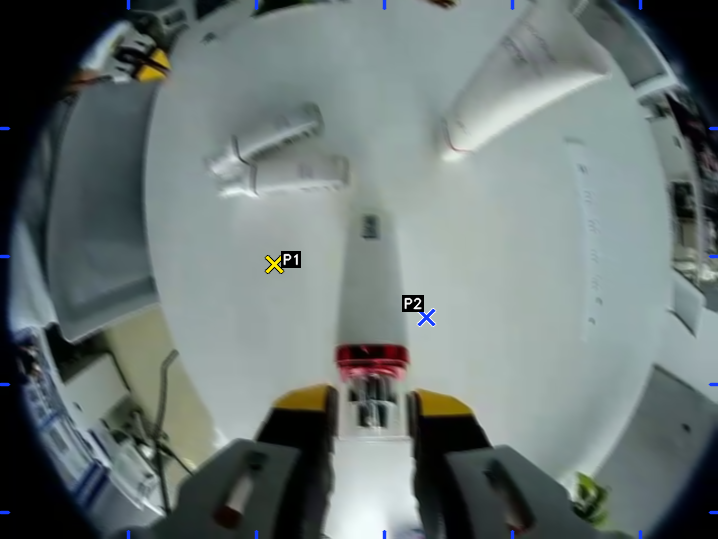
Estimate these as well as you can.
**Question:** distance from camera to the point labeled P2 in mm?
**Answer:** ~230 mm

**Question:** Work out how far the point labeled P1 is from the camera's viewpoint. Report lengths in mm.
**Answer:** ~211 mm

